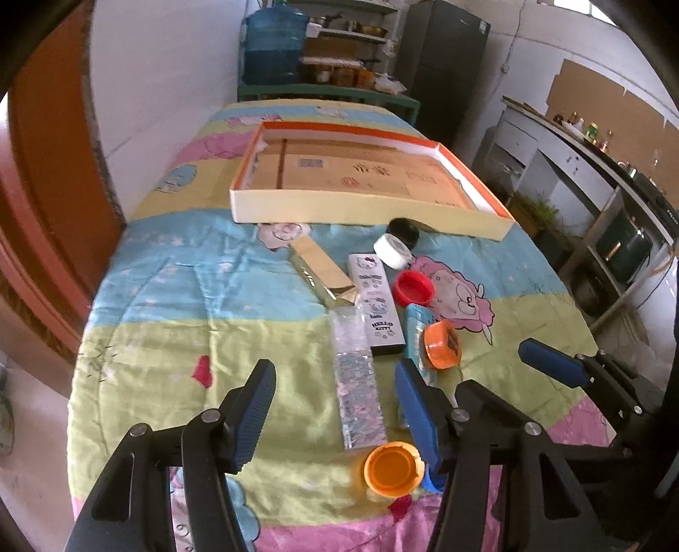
> How far does the point at [486, 439] lie from the point of view of this shot?
Approximately 59 mm.
> The point at [194, 392] further away than the point at [141, 221]? Answer yes or no.
No.
> the depth at the point at [343, 373]?
Approximately 131 mm.
> What's the depth to the point at [311, 410]?
Approximately 129 mm.
> Which is the closer of the two, the point at [396, 153] or the point at [471, 310]?
The point at [471, 310].
